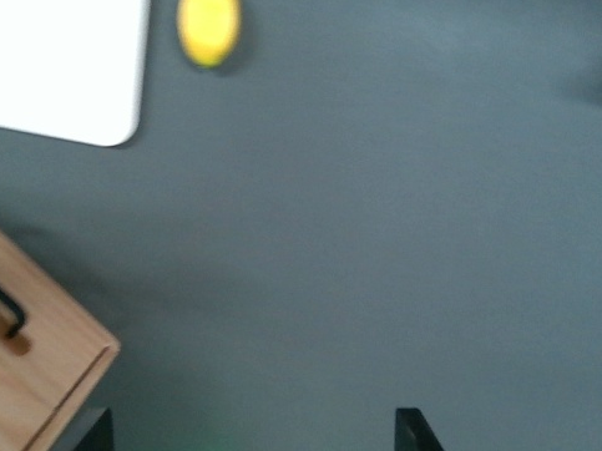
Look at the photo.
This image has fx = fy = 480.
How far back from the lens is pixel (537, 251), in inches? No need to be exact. Looks like 23 inches.
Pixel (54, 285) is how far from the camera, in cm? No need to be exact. Depth: 59 centimetres.
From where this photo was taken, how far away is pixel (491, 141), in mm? 556 millimetres or so.
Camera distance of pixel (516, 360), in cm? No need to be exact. Roughly 63 centimetres.
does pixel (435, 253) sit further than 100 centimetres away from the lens no
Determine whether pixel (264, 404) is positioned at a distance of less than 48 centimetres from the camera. no
